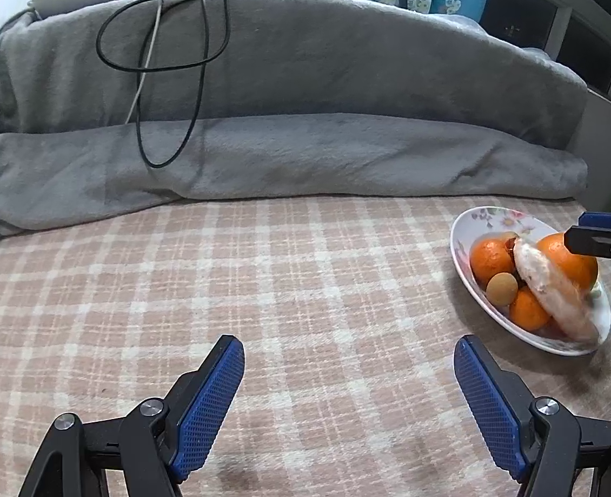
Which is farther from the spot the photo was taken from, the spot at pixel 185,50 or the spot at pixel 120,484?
Farther: the spot at pixel 185,50
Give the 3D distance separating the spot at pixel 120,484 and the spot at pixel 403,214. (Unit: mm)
It comes to 334 mm.
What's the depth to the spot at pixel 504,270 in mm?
Approximately 234 mm.
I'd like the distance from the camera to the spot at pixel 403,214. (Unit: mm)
The spot at pixel 403,214 sits about 332 mm away.
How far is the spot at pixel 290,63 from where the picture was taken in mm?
The depth is 293 mm.
